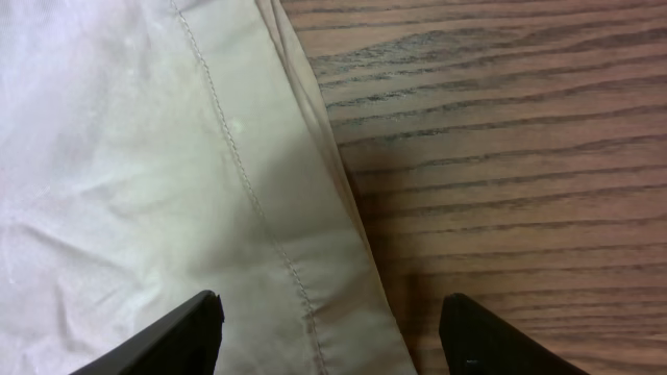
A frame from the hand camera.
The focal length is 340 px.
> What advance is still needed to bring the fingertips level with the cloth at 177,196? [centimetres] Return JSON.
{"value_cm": 5.2}
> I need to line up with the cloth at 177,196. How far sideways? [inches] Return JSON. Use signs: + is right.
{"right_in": -2.5}
